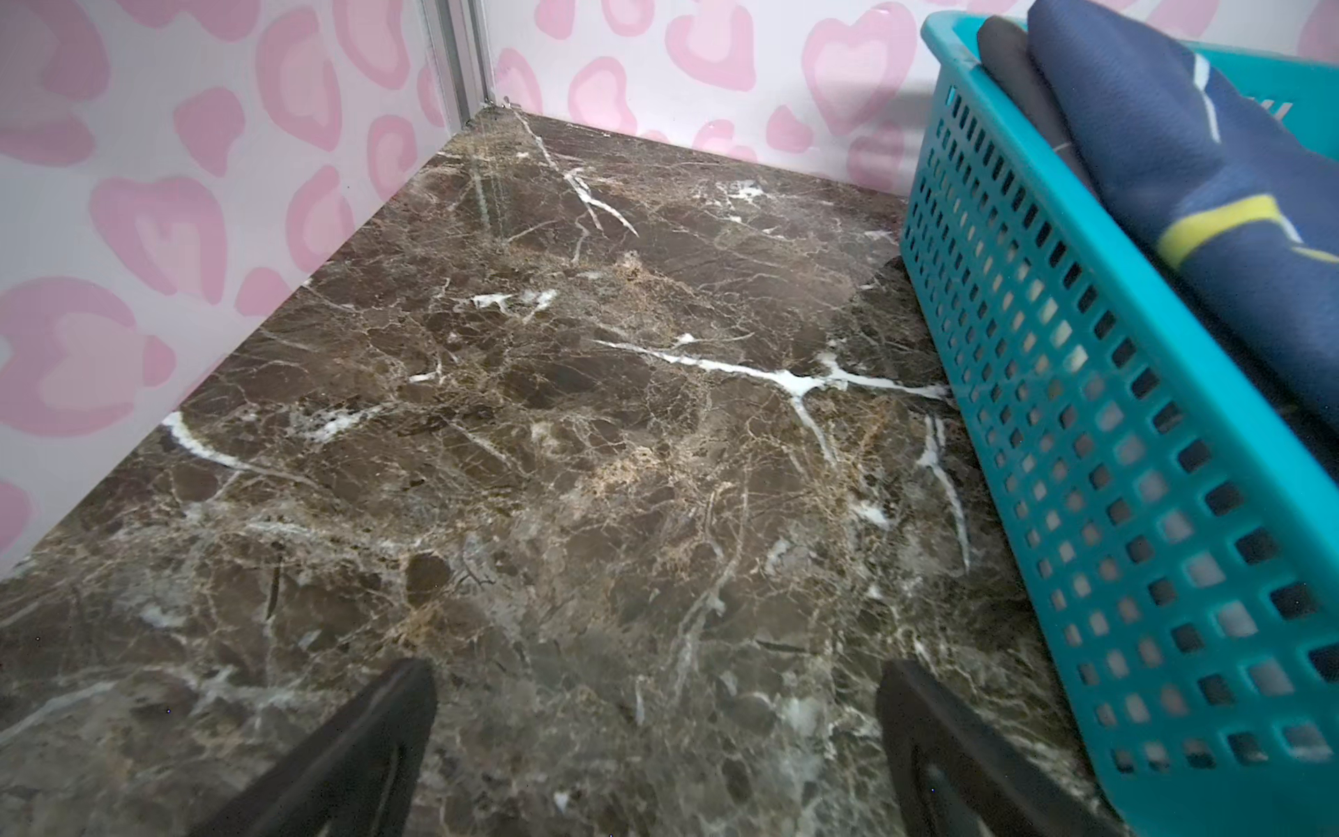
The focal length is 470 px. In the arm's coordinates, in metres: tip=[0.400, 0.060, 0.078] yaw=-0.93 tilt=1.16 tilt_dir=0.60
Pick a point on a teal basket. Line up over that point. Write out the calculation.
Teal basket: at (1169, 503)
Where the gripper would land: (640, 732)
Gap right in the image: about 0.127 m
Gap up in the image: about 0.035 m
Image right, in the arm's axes = (cos(yaw), sin(yaw)) = (cos(-0.93), sin(-0.93)) = (0.598, -0.802)
Image up, in the arm's axes = (-sin(yaw), cos(yaw)) = (0.802, 0.598)
Move = gap right * image right + gap up * image up = 0.127 * (0.598, -0.802) + 0.035 * (0.802, 0.598) = (0.104, -0.081) m
Goal = tip + move = (0.400, 0.060) + (0.104, -0.081) = (0.504, -0.021) m
Distance to move = sqrt(0.104^2 + (-0.081)^2) = 0.132 m
Already lined up (within 0.02 m)? 0.132 >= 0.02, so no
